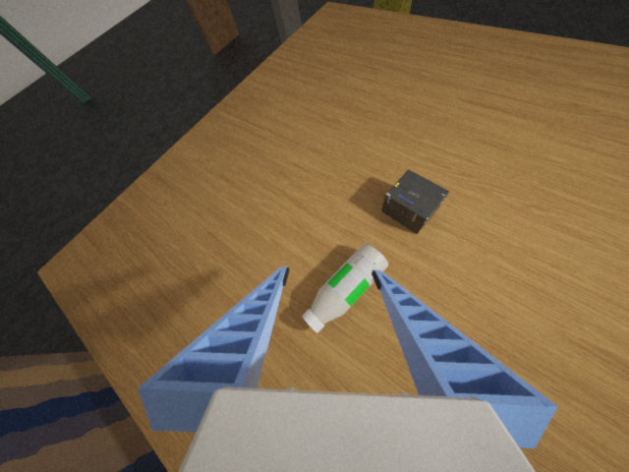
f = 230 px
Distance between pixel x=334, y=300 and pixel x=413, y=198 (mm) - 181 millimetres
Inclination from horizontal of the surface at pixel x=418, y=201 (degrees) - 0 degrees
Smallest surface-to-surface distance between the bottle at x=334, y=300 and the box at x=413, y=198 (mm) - 73 millimetres
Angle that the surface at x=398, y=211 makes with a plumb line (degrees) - 0 degrees
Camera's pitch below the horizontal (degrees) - 65 degrees
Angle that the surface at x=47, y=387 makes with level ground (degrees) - 90 degrees
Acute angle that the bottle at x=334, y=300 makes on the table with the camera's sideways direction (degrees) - 44 degrees
